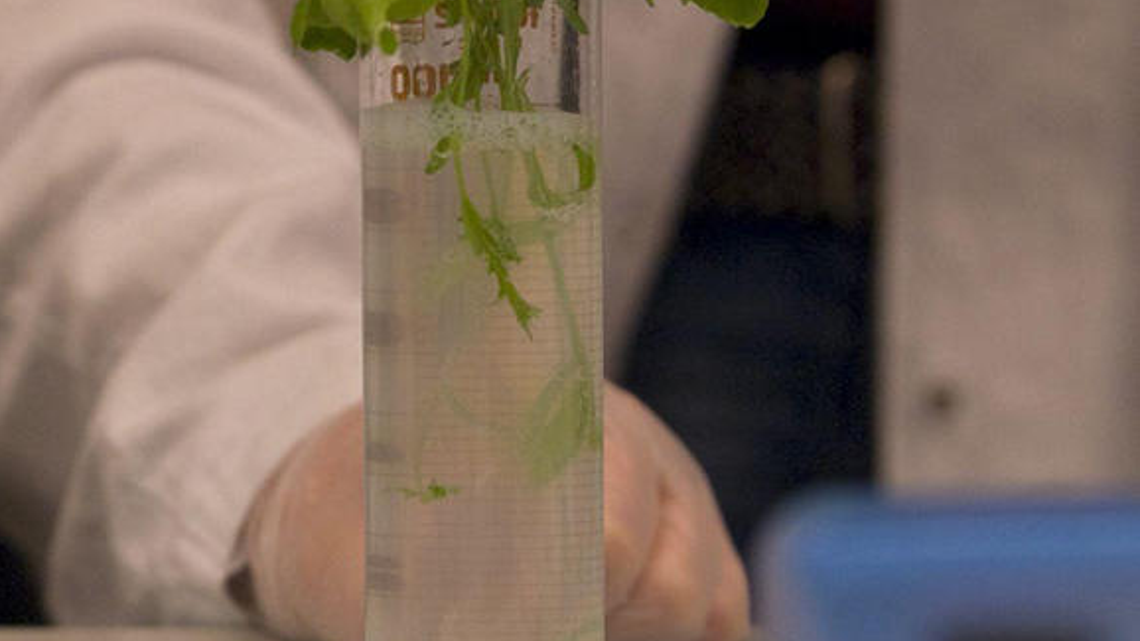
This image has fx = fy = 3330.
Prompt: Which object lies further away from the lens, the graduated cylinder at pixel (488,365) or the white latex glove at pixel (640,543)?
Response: the white latex glove

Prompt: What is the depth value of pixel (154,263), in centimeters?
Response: 107.7 cm

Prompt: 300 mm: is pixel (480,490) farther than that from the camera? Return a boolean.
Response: true

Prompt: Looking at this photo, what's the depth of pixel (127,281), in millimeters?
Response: 1079 mm

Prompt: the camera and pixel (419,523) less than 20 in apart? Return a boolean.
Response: false

